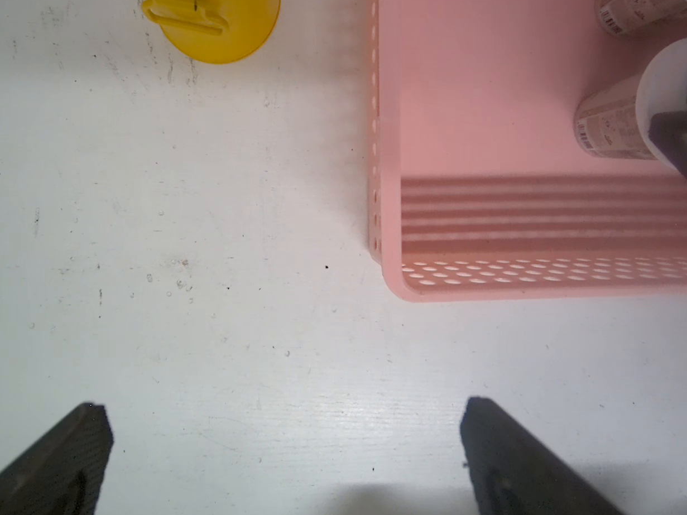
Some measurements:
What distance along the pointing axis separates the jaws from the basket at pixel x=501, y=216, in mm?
About 184 mm, forward only.
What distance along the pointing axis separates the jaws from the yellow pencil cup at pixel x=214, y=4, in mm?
About 145 mm, forward only.
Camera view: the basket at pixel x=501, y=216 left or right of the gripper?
right
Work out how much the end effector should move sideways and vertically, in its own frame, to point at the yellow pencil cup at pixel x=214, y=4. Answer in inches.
Shift 1.4 in left and 3.4 in up.
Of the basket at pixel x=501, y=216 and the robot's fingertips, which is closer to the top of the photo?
The basket at pixel x=501, y=216 is nearer the top of the photo than the robot's fingertips.
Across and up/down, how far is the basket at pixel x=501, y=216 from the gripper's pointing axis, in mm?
The gripper should go 159 mm right and 45 mm down.
